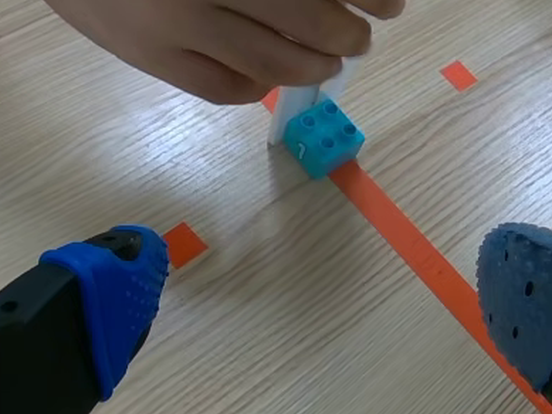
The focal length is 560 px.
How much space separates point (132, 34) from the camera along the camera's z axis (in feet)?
0.660

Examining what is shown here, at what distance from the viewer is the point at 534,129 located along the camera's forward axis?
0.349 meters

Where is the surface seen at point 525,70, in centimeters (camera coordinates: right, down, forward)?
(16.6, -9.1, 37.1)

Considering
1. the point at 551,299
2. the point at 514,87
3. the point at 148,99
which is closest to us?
the point at 551,299

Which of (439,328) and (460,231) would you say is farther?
(460,231)

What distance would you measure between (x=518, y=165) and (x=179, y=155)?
20.0 cm

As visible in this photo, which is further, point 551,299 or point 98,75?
point 98,75

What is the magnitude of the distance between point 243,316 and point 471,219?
0.141 metres

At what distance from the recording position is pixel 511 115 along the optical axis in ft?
1.152

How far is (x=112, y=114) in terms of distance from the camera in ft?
1.030

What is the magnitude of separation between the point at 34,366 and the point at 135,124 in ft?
0.789

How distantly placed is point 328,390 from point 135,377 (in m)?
0.089

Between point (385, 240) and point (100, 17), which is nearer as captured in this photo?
point (100, 17)

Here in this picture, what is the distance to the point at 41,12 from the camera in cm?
34.2

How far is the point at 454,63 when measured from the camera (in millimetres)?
365

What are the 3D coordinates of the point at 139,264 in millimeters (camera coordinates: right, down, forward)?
(-28, 12, 114)

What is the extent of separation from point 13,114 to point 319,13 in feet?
0.631

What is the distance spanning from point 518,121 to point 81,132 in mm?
262

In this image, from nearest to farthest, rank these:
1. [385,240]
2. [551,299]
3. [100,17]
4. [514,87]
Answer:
[551,299], [100,17], [385,240], [514,87]

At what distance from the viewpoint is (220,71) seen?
0.697 feet

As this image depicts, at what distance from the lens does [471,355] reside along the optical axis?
27.6 cm

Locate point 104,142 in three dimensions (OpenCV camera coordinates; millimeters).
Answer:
(-93, -35, 305)

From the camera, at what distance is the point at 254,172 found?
30.8 cm
